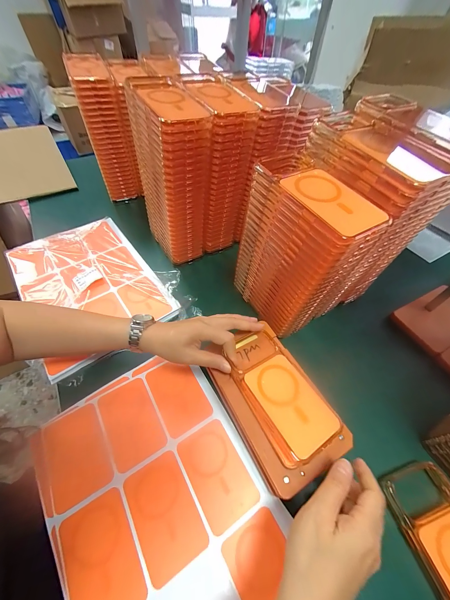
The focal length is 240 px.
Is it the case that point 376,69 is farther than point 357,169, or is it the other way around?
point 376,69

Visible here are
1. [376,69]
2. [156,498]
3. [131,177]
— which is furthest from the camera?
[376,69]

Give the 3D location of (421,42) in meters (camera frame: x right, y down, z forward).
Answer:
(0.847, -1.110, 1.021)

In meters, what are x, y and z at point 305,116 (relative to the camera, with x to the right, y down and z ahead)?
(0.136, -0.312, 0.402)

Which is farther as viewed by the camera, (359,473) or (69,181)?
(69,181)

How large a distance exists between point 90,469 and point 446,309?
0.686 metres

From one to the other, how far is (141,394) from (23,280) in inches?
14.08

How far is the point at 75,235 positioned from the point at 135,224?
0.190 m

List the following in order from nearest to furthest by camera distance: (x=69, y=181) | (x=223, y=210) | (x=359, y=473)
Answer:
(x=359, y=473) < (x=223, y=210) < (x=69, y=181)

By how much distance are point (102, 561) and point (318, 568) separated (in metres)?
0.234

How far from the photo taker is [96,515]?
282 millimetres

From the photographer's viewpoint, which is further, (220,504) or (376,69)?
(376,69)

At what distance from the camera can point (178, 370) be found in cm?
39.3

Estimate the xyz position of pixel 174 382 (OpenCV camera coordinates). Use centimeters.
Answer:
(-8.1, 13.3, 38.0)

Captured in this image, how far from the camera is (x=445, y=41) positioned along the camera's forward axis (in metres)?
0.997

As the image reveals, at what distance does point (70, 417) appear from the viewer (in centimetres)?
34.3

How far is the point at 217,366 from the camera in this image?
1.043ft

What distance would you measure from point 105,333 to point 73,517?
8.55 inches

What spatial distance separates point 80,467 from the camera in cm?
31.0

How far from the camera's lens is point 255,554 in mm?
267

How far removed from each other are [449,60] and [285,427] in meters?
1.676

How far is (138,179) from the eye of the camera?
25.94 inches

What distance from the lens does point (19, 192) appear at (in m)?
0.889
